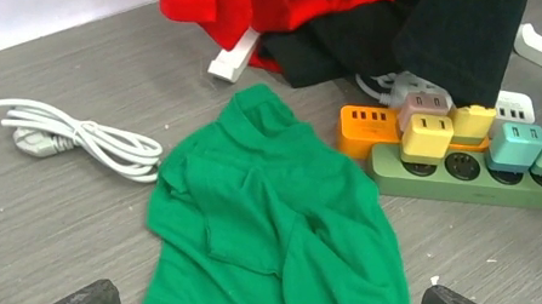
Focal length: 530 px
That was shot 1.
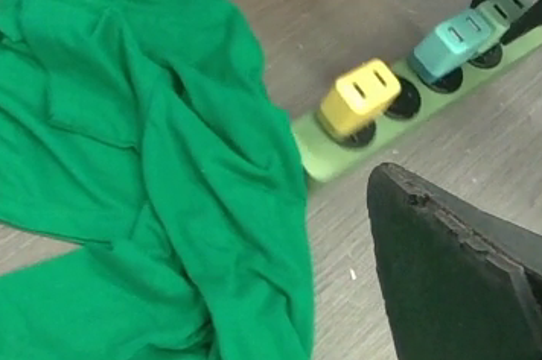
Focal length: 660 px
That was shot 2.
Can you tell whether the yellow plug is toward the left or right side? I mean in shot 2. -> right
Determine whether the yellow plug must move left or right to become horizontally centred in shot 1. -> left
